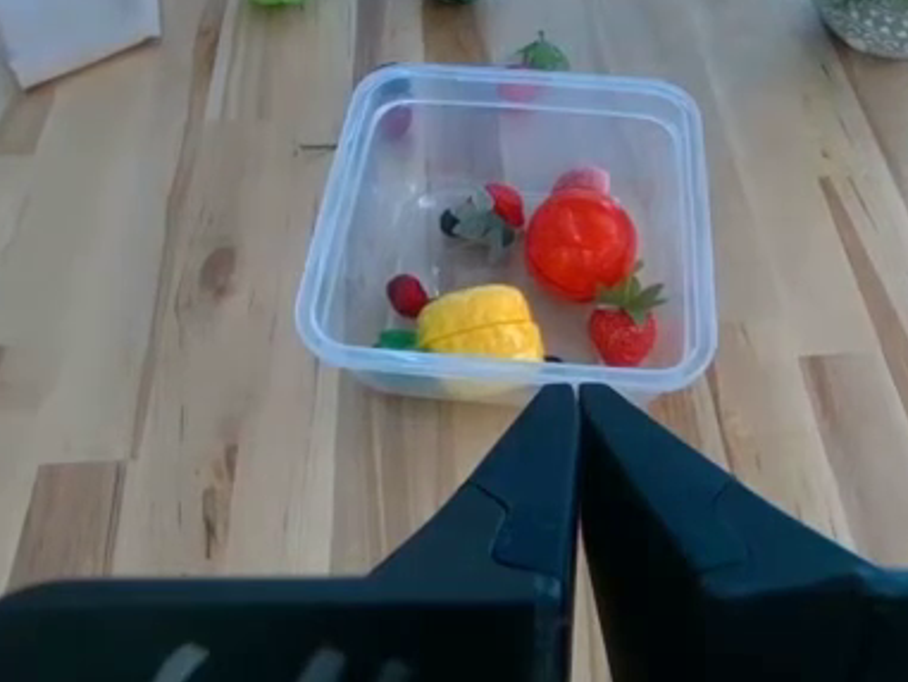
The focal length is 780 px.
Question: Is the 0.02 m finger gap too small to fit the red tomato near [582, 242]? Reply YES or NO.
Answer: YES

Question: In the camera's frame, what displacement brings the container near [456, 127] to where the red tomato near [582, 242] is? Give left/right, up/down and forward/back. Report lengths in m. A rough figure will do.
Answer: right: 0.06 / down: 0.06 / back: 0.04

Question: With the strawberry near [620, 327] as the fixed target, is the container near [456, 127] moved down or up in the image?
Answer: down

